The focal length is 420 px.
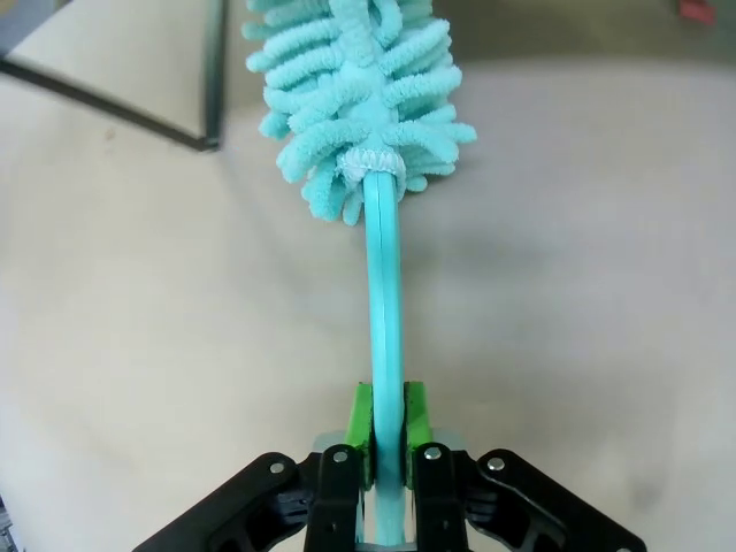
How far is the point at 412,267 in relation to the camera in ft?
0.588

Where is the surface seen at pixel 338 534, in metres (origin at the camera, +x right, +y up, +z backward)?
(-0.003, -0.049, -0.074)

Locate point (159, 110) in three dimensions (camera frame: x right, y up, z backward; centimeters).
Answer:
(-12.4, 11.1, -22.9)

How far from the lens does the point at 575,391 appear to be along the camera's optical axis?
0.512ft

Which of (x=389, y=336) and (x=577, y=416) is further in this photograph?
(x=577, y=416)

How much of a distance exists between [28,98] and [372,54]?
0.397m

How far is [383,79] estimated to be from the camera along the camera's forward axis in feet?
0.424

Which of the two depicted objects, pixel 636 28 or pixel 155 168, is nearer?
pixel 636 28

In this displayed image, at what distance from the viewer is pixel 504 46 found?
160 millimetres

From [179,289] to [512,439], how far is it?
19.0 centimetres

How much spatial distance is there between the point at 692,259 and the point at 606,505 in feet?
0.380

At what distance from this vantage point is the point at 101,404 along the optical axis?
260 mm

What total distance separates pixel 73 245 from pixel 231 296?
6.28 inches

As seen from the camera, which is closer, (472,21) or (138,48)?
(472,21)

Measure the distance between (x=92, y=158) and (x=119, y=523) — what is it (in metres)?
0.290

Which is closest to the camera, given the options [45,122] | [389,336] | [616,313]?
[389,336]

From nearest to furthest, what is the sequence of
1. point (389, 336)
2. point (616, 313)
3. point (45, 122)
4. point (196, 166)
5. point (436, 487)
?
point (436, 487) → point (389, 336) → point (616, 313) → point (196, 166) → point (45, 122)

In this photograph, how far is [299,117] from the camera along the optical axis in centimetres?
12.9

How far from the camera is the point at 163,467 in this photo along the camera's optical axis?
239 millimetres

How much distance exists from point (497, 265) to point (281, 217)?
0.104 m

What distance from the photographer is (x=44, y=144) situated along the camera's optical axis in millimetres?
282

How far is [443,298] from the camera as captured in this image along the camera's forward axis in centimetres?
17.5

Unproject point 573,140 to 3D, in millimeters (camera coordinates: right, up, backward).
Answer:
(91, 61, -152)
